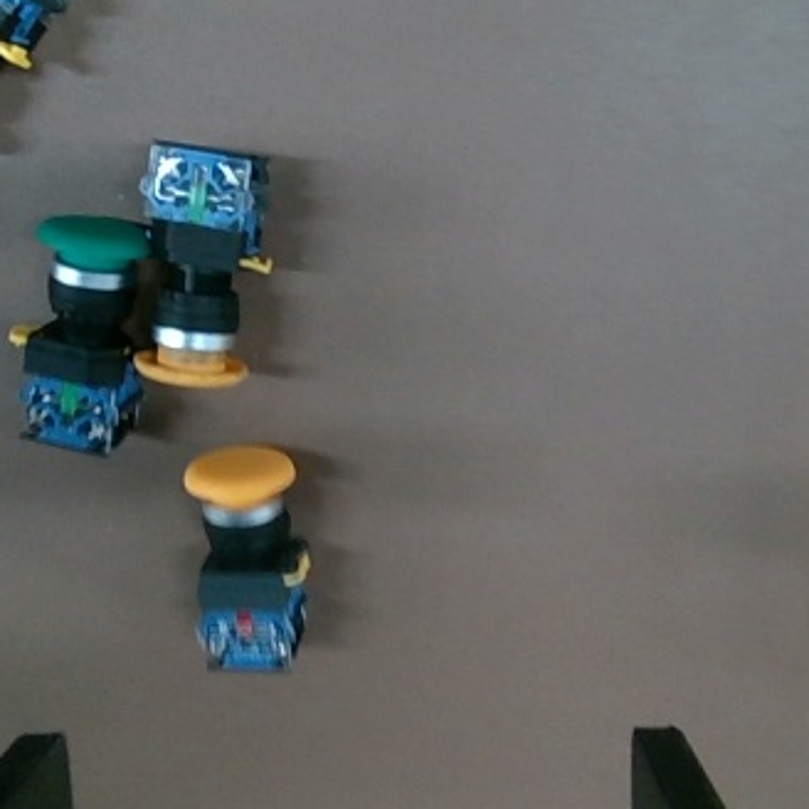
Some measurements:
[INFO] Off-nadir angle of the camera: 17 deg
